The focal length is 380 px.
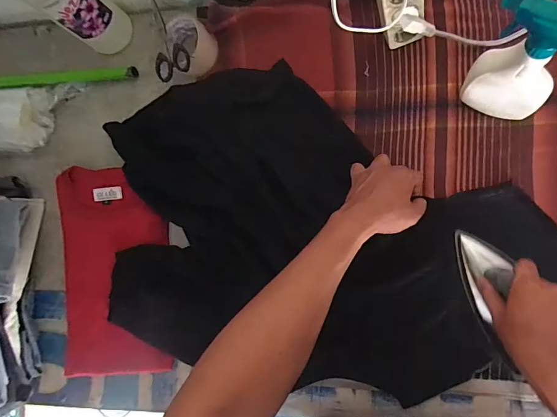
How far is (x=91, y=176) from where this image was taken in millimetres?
689

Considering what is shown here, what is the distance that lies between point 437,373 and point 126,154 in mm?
576

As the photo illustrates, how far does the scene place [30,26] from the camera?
0.755 meters

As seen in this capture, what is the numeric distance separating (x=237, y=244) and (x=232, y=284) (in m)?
0.058

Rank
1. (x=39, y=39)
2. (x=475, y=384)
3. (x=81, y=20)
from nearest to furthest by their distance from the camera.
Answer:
1. (x=475, y=384)
2. (x=81, y=20)
3. (x=39, y=39)

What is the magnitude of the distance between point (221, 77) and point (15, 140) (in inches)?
14.37

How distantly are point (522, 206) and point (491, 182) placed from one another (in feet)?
0.175

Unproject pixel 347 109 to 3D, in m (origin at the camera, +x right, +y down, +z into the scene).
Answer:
(0.110, -0.154, 0.574)

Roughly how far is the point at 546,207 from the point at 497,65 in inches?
8.74

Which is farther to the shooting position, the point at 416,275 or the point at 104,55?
the point at 104,55

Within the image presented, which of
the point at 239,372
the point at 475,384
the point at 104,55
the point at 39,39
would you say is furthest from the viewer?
the point at 39,39

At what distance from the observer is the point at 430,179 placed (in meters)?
0.534

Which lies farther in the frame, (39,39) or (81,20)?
(39,39)

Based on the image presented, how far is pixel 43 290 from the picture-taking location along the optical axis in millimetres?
711

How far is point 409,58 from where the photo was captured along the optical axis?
0.555m

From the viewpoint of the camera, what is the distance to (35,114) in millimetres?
708

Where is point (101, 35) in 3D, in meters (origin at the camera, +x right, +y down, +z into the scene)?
(-0.290, -0.291, 0.670)

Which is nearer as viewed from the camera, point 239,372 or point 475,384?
point 239,372

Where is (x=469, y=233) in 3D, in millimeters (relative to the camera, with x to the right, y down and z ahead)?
(275, 36, 513)

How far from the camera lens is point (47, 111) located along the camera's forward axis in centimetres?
71.4

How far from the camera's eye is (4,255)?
0.651 metres

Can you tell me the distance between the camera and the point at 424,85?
0.547 m

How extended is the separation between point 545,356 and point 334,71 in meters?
0.466
